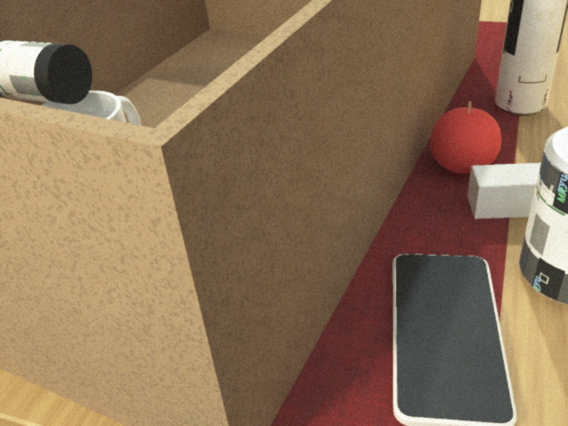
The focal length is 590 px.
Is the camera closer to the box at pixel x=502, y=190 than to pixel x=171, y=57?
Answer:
yes
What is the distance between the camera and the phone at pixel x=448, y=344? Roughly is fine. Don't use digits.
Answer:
thirty-nine centimetres
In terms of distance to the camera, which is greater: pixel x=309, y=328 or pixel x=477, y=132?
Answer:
pixel x=477, y=132
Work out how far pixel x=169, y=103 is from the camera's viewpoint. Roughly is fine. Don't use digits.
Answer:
seventy-one centimetres
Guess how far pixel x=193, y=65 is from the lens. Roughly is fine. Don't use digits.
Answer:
seventy-nine centimetres
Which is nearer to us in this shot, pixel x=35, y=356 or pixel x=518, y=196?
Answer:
pixel x=35, y=356
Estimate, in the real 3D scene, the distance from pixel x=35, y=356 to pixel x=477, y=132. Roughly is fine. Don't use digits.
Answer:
thirty-nine centimetres
